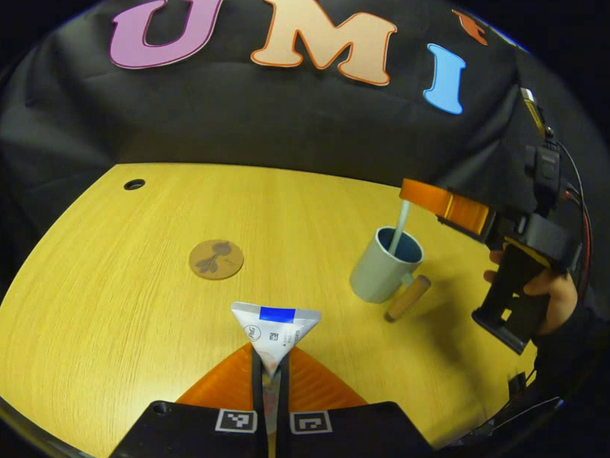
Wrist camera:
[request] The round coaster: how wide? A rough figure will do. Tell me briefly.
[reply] Around 9 cm across.
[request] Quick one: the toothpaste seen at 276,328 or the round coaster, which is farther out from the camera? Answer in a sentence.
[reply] The farther one is the round coaster.
